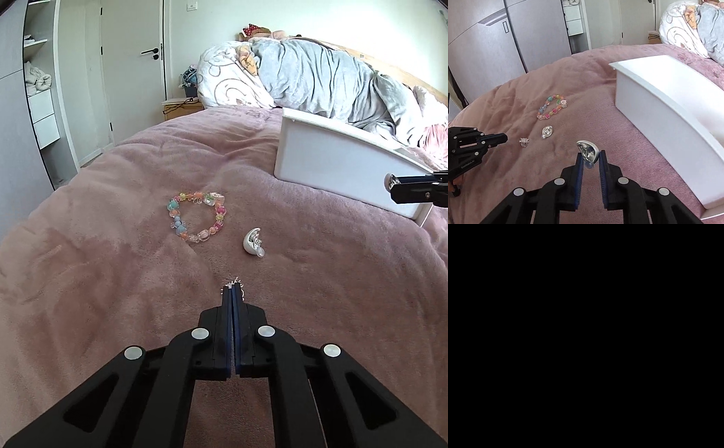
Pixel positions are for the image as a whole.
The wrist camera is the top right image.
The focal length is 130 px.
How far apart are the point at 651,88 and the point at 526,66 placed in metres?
1.549

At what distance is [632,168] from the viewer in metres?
0.178

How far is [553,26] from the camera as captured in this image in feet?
4.077

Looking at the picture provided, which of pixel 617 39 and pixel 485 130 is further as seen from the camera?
pixel 617 39

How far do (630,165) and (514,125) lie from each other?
0.259 metres

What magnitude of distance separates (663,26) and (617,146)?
82.3 centimetres

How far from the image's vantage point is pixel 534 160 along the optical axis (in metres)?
0.213

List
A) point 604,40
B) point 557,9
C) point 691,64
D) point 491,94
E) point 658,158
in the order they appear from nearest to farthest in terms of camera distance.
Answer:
point 658,158 → point 491,94 → point 691,64 → point 557,9 → point 604,40

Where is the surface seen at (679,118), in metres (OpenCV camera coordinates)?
(0.107, 0.006, 0.126)

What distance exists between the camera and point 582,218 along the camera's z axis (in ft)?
0.441

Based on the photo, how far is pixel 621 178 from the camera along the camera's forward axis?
0.252ft

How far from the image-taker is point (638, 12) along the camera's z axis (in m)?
1.430

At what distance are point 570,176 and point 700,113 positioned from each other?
0.303m

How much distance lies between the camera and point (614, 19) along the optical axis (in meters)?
1.909

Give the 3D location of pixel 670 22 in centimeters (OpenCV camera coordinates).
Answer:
(48.9, -55.1, 53.1)

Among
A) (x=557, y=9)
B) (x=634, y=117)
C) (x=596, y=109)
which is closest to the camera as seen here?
(x=634, y=117)

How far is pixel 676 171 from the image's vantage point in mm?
159

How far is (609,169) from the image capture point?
0.089 meters

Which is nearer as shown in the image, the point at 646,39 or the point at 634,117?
the point at 634,117

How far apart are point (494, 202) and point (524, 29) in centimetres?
152.4

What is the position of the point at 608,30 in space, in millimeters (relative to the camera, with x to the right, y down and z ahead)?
(390, -1483, 2050)

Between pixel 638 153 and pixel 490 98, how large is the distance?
0.459 metres
